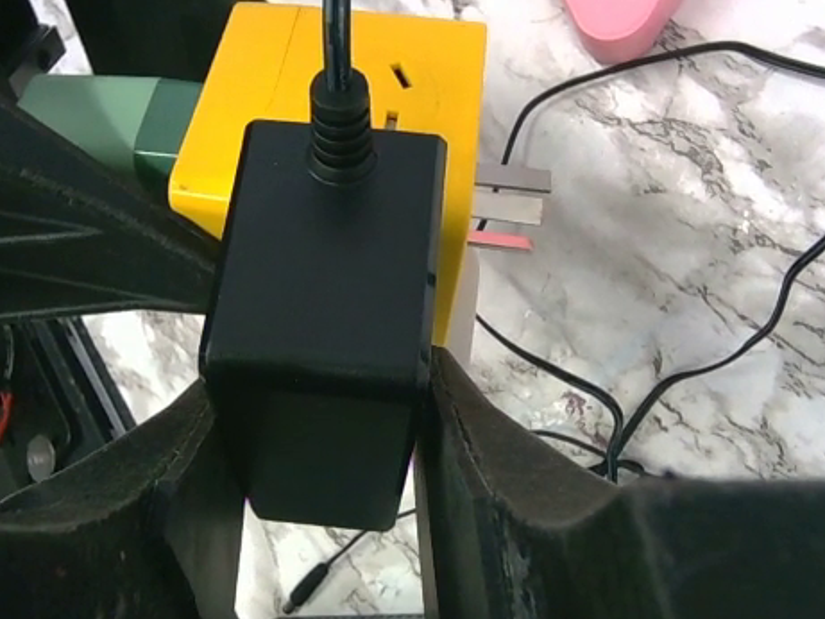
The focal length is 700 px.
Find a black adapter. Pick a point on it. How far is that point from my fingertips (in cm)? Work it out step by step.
Where the fingertips would meet: pixel (343, 362), depth: about 14.9 cm
Black adapter: pixel (319, 322), depth: about 9.1 cm
Forward = object depth - fingertip depth = 9.1 - 14.9 = -5.8 cm
Right of the fingertips: about -0.1 cm
Down from the fingertips: about -1.3 cm
Straight-line distance = sqrt(forward^2 + right^2 + down^2) = sqrt((-5.8)^2 + (-0.1)^2 + (-1.3)^2) = 5.9 cm
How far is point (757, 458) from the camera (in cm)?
23.3
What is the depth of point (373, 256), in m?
0.10
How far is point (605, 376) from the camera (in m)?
0.26
